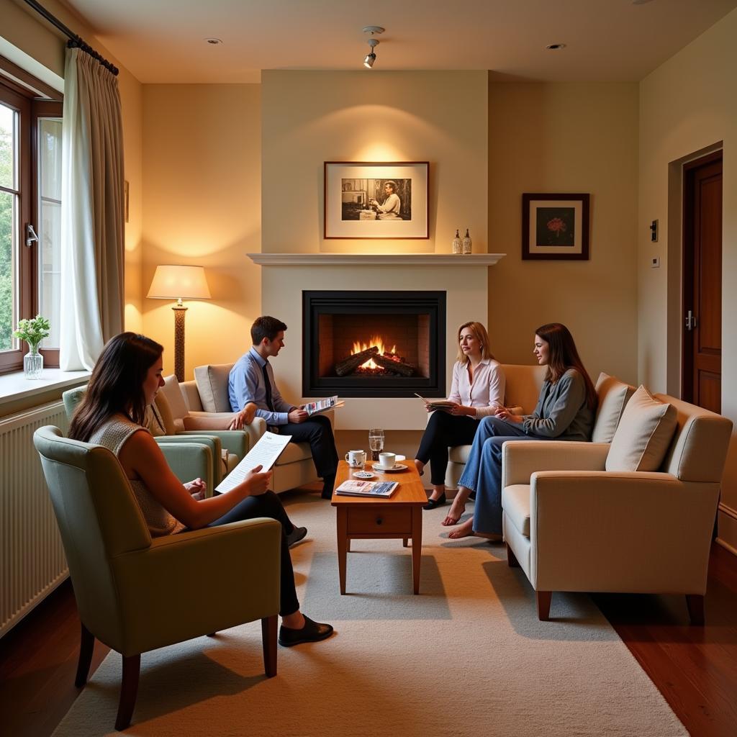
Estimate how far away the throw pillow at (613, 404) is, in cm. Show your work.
Edge pixels: (620, 381), (592, 442)
True size: about 33.0 cm
Size in the image = sqrt((620 - 592)^2 + (442 - 381)^2) = 67 px
Focal length: about 780 px
Depth = focal length * true size / size in the image = 780 * 33.0 / 67 = 384.2 cm
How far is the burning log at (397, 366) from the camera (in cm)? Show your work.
Edge pixels: (374, 355), (416, 375)
True size: about 33.5 cm
Size in the image = sqrt((416 - 374)^2 + (375 - 355)^2) = 47 px
Depth = focal length * true size / size in the image = 780 * 33.5 / 47 = 556.0 cm
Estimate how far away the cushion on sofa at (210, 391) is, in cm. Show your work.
Edge pixels: (212, 364), (212, 412)
True size: about 30.1 cm
Size in the image = 412 - 364 = 48 px
Depth = focal length * true size / size in the image = 780 * 30.1 / 48 = 489.1 cm
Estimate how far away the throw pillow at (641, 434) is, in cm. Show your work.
Edge pixels: (643, 386), (609, 472)
True size: about 36.8 cm
Size in the image = sqrt((643 - 609)^2 + (472 - 386)^2) = 92 px
Depth = focal length * true size / size in the image = 780 * 36.8 / 92 = 312.0 cm
